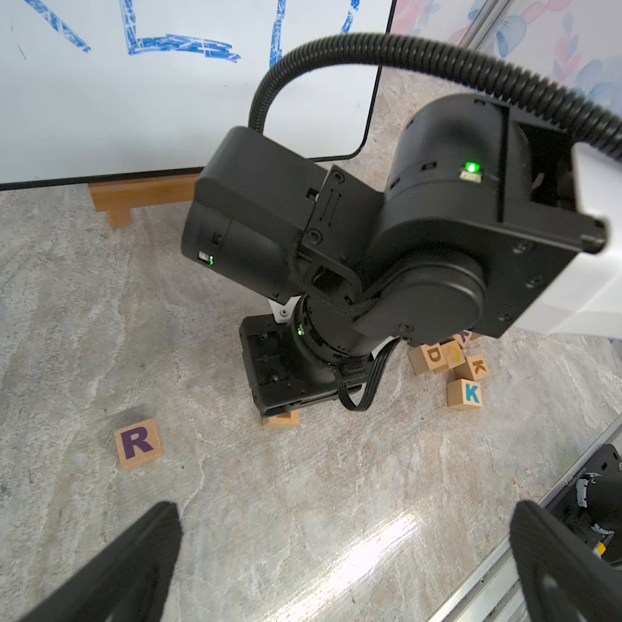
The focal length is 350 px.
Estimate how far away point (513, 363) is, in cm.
52.3
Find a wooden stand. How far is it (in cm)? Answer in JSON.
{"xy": [156, 191], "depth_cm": 32.6}
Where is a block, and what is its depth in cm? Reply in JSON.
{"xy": [139, 439], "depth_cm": 27.8}
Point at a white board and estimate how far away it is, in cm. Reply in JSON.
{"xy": [11, 94], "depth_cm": 24.8}
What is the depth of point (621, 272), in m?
0.111
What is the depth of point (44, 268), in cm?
31.6
